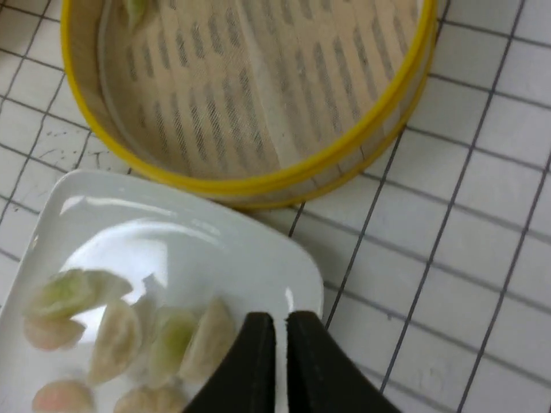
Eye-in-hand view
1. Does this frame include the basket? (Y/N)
Y
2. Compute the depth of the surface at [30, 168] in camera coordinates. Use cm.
about 43.3 centimeters
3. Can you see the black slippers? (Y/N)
N
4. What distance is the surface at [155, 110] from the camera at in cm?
about 38.5 centimeters
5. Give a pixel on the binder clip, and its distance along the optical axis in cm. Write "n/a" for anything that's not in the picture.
n/a
